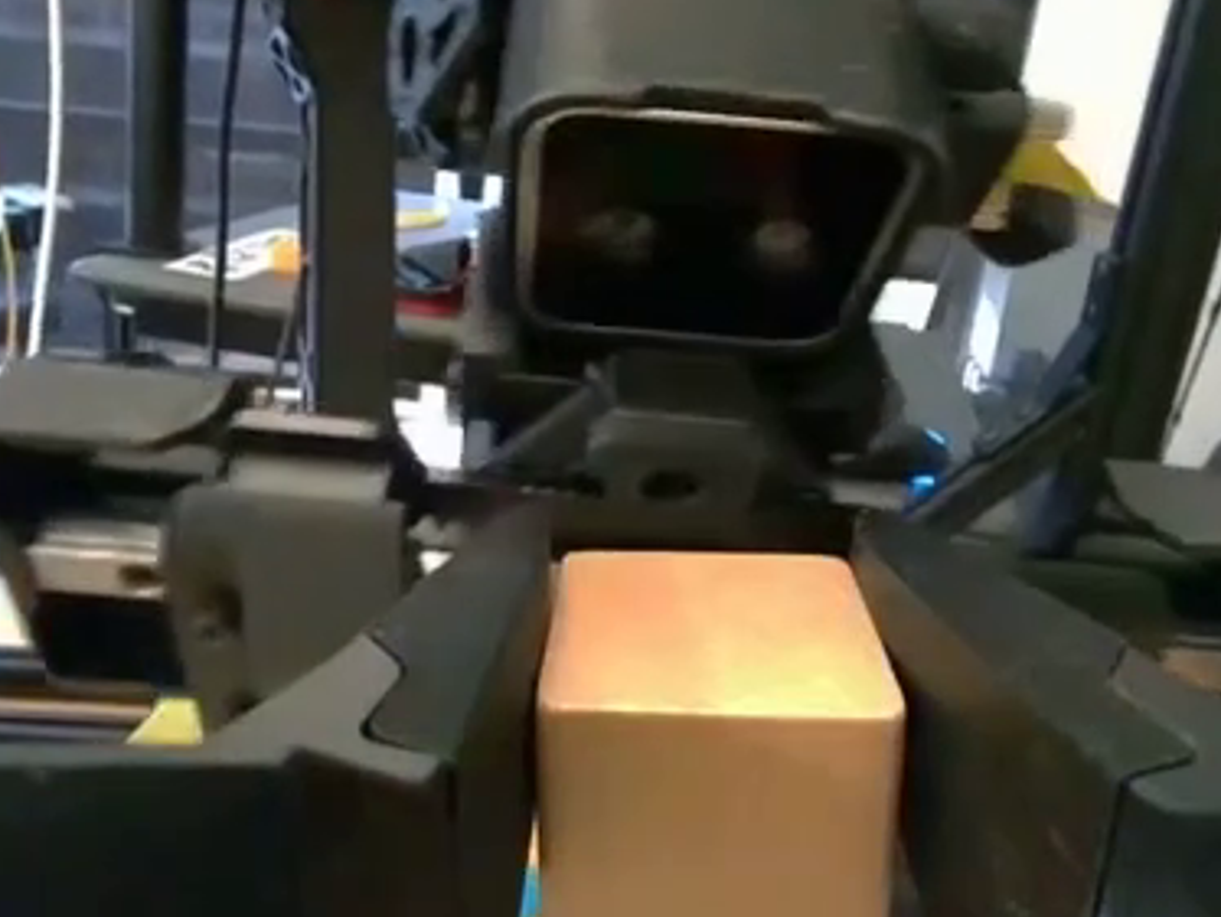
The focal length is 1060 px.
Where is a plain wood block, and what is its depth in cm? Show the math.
Pixel: (713, 735)
Edges: (540, 752), (902, 752)
Apparent size = 902 - 540 = 362 px
Actual size ~ 2.9 cm
Distance = focal length * actual size / apparent size = 1060 * 2.9 / 362 = 8.5 cm
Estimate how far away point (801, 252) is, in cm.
13.7
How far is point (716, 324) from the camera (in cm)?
15.0
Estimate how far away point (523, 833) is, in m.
0.086
